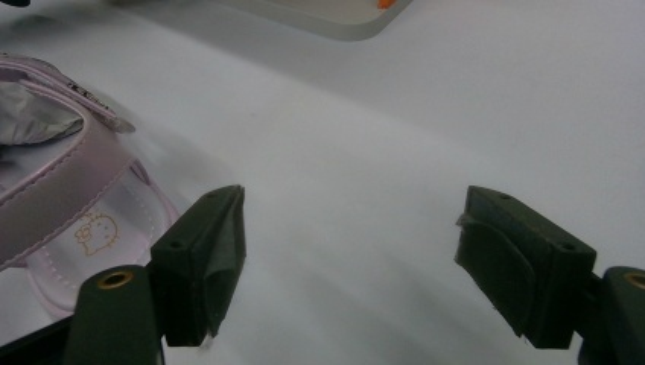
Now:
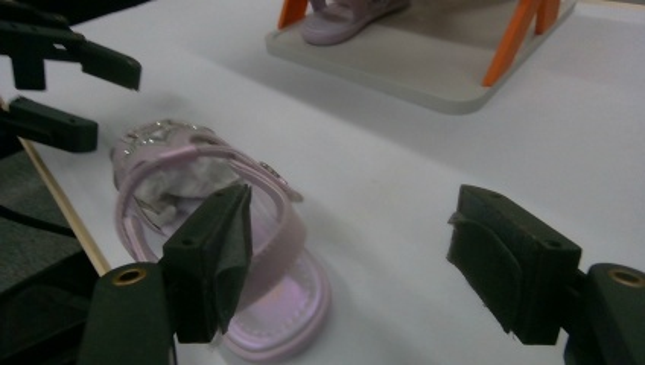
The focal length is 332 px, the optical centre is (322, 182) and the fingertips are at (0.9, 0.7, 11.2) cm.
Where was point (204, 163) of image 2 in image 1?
[21, 97]
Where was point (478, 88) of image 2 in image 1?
[373, 11]
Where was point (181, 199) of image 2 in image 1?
[7, 148]
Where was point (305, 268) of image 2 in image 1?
[150, 209]
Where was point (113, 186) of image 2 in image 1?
out of view
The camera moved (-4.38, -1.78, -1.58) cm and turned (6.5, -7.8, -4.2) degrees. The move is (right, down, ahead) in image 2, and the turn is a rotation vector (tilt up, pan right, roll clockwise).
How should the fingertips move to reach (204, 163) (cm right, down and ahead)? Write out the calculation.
Same point in image 1: (21, 97)
Lens distortion: small
Corrected for the turn = (21, 97) rotated by (-6.5, 7.8, 4.2) degrees = (105, 125)
Parallax in x = 105 - 204 = -99 px
Pixels from centre = 105 - 322 = -217 px
Depth = (focal length * move right - pixels from centre * move ahead) / parallax = (332 * (-4.38) - (-217) * (-1.58)) / (-99) = (-1454.16 - 342.86) / (-99) = -1797.02 / (-99) = 18.2 cm
Right of the camera = (x - centre x) * depth / focal length = (204 - 322) * 18.2 / 332 = -6.5 cm
Down from the camera = (y - centre y) * depth / focal length = (163 - 182) * 18.2 / 332 = -1.0 cm
From the fingertips = (right, down, depth) - fingertips = (-6.5, -1.0, 18.2) - (0.9, 0.7, 11.2) = (-7.4, -1.7, 7.0) cm
Between the fingers? no
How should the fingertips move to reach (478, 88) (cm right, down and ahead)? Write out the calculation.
Same point in image 1: (373, 11)
Lens distortion: small
Corrected for the turn = (373, 11) rotated by (-6.5, 7.8, 4.2) degrees = (428, 57)
Parallax in x = 428 - 478 = -50 px
Pixels from centre = 428 - 322 = 106 px
Depth = (focal length * move right - pixels from centre * move ahead) / parallax = (332 * (-4.38) - 106 * (-1.58)) / (-50) = (-1454.16 - (-167.48)) / (-50) = -1286.68 / (-50) = 25.7 cm
Right of the camera: about 12.2 cm
Down from the camera: about -7.3 cm
From the fingertips = (right, down, depth) - fingertips = (12.2, -7.3, 25.7) - (0.9, 0.7, 11.2) = (11.3, -8.0, 14.5) cm
Between the fingers? no
